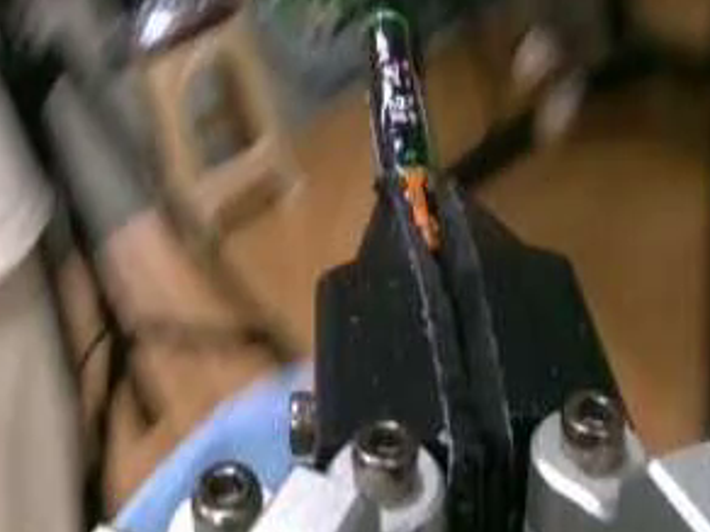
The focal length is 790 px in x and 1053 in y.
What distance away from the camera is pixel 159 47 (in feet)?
6.684

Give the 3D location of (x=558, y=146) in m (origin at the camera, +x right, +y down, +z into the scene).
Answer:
(0.561, -0.249, 2.179)

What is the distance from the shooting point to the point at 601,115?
2.239 m

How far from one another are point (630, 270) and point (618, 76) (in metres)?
0.704

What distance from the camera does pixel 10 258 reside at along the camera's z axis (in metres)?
0.699

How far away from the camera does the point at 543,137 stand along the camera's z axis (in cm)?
220.0

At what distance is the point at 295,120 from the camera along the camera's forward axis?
271.4cm

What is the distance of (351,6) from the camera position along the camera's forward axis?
284.8 cm

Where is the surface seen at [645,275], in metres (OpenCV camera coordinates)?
(0.647, 0.015, 1.762)

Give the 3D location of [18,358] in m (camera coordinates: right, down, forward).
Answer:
(-0.325, 0.066, 0.757)

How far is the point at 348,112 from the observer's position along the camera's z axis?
8.653ft

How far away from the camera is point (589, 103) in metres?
2.290

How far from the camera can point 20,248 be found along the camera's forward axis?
70.9cm
